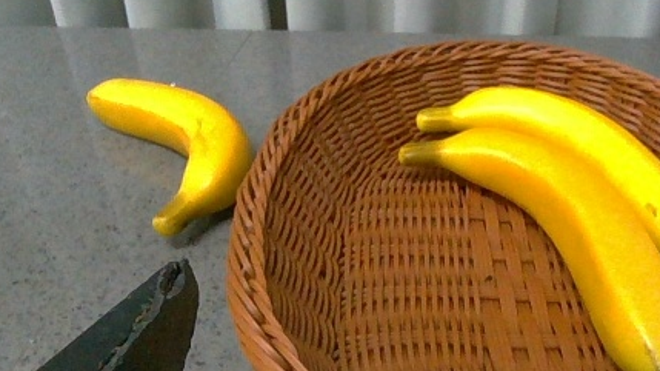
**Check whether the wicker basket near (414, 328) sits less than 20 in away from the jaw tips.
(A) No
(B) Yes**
B

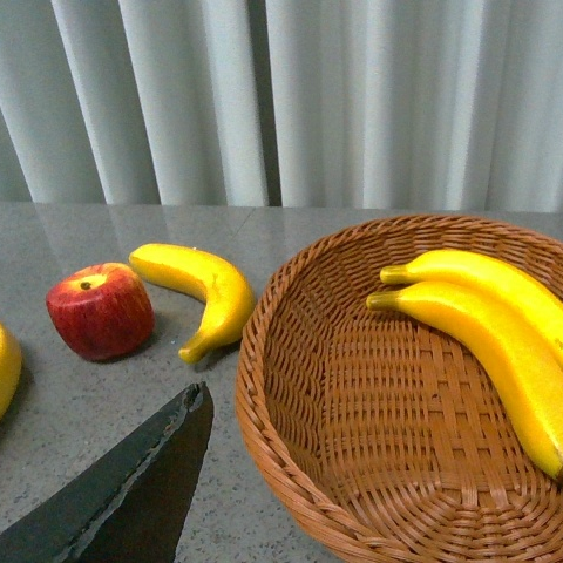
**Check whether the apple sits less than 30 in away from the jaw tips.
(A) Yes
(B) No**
A

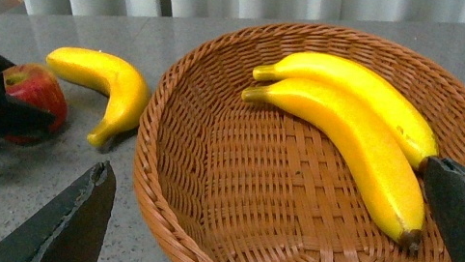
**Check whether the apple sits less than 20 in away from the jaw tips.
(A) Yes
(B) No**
A

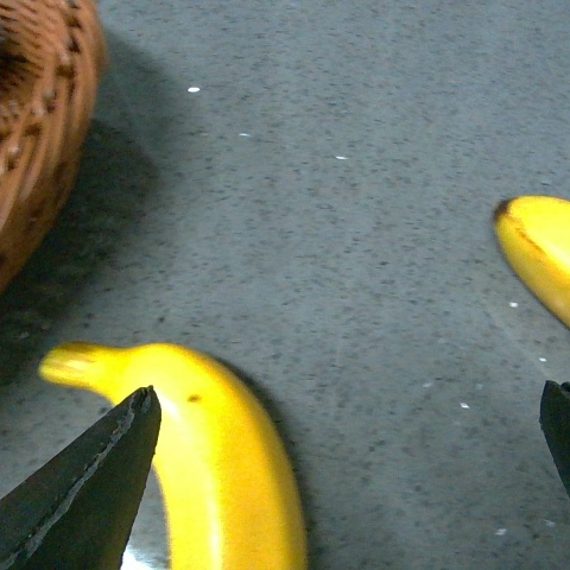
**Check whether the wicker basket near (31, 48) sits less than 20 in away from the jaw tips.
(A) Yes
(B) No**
A

